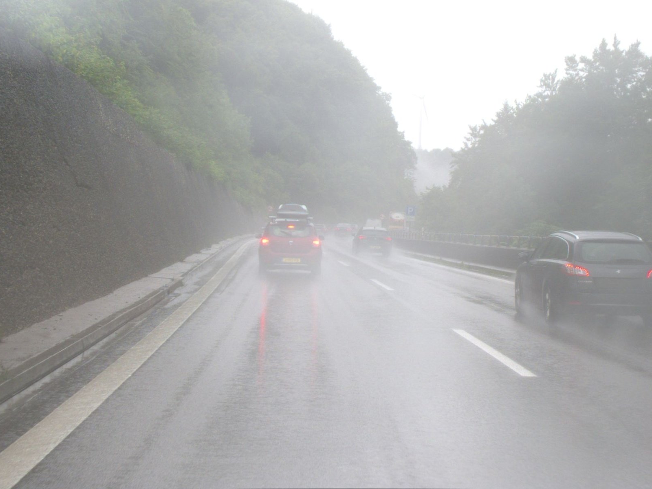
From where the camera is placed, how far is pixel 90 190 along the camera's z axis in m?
24.1

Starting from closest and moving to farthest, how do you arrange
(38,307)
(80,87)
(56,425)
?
1. (56,425)
2. (38,307)
3. (80,87)

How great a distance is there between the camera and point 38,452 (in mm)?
9080

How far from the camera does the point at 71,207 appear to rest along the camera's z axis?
21.4m

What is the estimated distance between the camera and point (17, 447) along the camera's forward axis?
9.03m

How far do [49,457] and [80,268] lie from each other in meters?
11.7

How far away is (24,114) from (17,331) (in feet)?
17.2

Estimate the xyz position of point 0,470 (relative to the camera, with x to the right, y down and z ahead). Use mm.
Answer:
(-1933, 1335, 8325)

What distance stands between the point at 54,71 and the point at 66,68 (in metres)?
1.54

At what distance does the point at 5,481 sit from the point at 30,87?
44.2 feet

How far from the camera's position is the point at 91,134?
25.9m

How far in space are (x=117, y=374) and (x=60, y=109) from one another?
34.4 ft

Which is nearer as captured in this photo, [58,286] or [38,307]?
[38,307]

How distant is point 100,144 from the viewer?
2679cm

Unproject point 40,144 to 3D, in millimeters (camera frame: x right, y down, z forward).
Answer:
(-4085, -1423, 20003)

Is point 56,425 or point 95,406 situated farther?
point 95,406

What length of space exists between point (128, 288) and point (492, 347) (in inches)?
397

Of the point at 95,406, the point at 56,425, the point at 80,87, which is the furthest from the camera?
the point at 80,87

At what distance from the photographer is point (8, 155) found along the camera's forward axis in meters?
17.5

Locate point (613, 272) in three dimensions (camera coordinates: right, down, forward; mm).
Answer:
(4097, 393, 19830)

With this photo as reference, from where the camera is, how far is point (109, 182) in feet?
87.9

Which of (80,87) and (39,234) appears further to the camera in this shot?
(80,87)

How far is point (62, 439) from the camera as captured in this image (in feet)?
31.7
